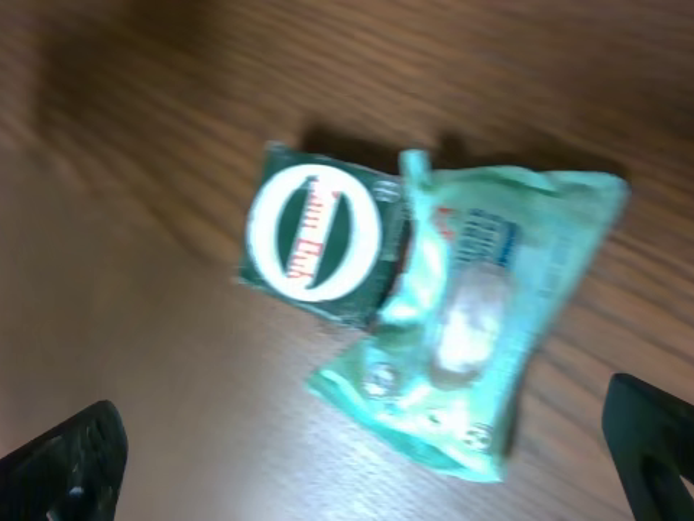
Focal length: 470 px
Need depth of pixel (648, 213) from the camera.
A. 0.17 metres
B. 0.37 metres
A
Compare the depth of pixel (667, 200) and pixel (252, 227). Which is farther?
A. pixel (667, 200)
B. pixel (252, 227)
B
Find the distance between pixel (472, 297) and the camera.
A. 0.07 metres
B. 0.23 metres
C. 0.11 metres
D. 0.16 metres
D
